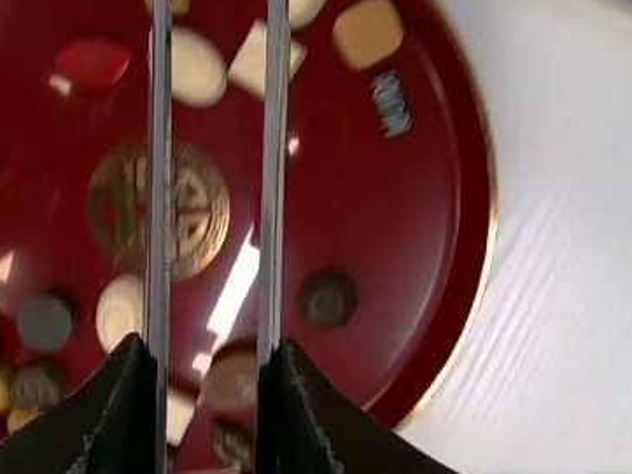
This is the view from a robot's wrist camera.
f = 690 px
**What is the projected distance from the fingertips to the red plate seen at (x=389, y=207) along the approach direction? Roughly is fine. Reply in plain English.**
Around 0.14 metres to go.

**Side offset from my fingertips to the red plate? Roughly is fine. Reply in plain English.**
Roughly 0.08 metres right.

